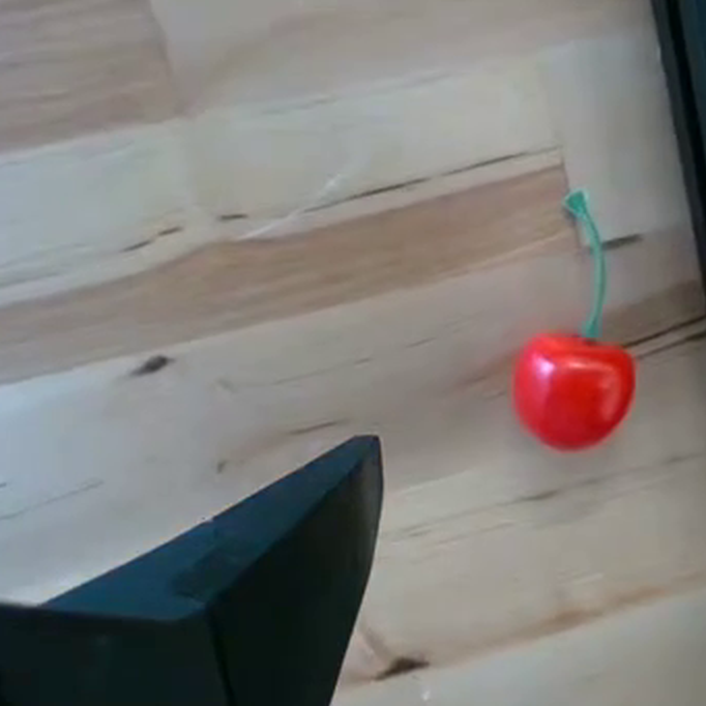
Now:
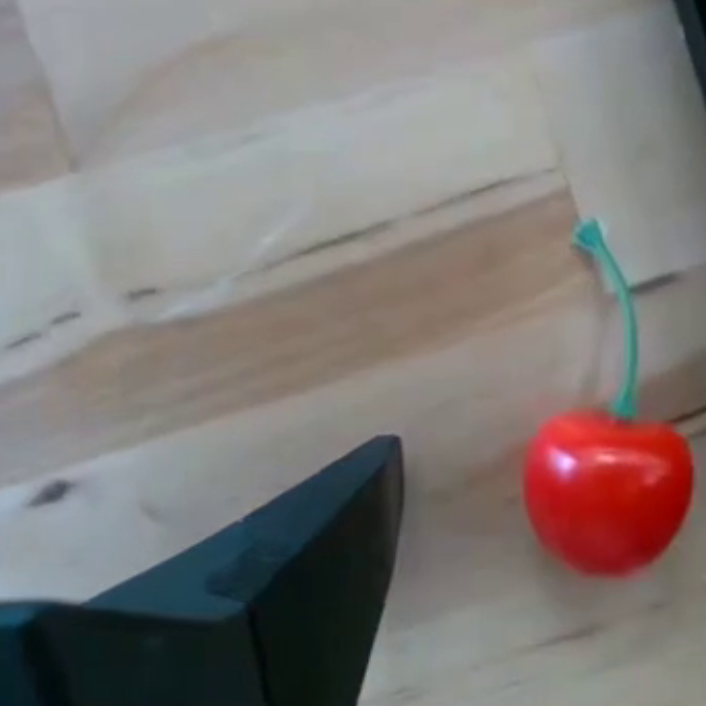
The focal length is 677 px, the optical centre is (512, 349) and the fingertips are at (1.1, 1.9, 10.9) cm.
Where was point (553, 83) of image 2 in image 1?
[557, 82]
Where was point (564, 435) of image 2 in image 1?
[546, 348]
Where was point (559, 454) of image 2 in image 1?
[541, 361]
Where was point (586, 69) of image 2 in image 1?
[584, 73]
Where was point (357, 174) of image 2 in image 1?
[401, 139]
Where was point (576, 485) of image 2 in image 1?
[552, 384]
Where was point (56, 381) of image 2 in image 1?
[159, 280]
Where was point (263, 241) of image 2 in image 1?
[326, 184]
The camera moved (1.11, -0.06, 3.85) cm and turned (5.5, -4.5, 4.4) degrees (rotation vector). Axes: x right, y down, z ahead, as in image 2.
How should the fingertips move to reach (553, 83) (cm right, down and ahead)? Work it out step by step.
Match in image 1: (557, 82)
Lens distortion: small
Corrected for the turn = (557, 82) rotated by (-5.5, 4.5, -4.4) degrees = (591, 148)
Disparity in y = 148 - 83 = 65 px
Pixels from centre = 148 - 349 = -201 px
Depth = (focal length * move down - pixels from centre * move ahead) / disparity = (677 * (-0.06) - (-201) * 3.85) / 65 = (-40.62 - (-773.85)) / 65 = 733.23 / 65 = 11.3 cm
Right of the camera = (x - centre x) * depth / focal length = (553 - 512) * 11.3 / 677 = 0.7 cm
Down from the camera = (y - centre y) * depth / focal length = (83 - 349) * 11.3 / 677 = -4.4 cm
Offset = (right, down, depth) - fingertips = (0.7, -4.4, 11.3) - (1.1, 1.9, 10.9) = (-0.4, -6.3, 0.4) cm
Would closing now pinch that exact spot? no
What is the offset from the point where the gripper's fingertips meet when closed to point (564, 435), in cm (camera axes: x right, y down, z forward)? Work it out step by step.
Match in image 1: (546, 348)
Lens distortion: small
Corrected for the turn = (546, 348) rotated by (-5.5, 4.5, -4.4) degrees = (602, 409)
Disparity in x = 602 - 564 = 38 px
Pixels from centre = 602 - 512 = 90 px
Depth = (focal length * move right - pixels from centre * move ahead) / disparity = (677 * 1.11 - 90 * 3.85) / 38 = (751.47 - 346.5) / 38 = 404.97 / 38 = 10.7 cm
Right of the camera = (x - centre x) * depth / focal length = (564 - 512) * 10.7 / 677 = 0.8 cm
Down from the camera = (y - centre y) * depth / focal length = (435 - 349) * 10.7 / 677 = 1.4 cm
Offset = (right, down, depth) - fingertips = (0.8, 1.4, 10.7) - (1.1, 1.9, 10.9) = (-0.3, -0.5, -0.2) cm
Would closing now pinch that exact spot? yes
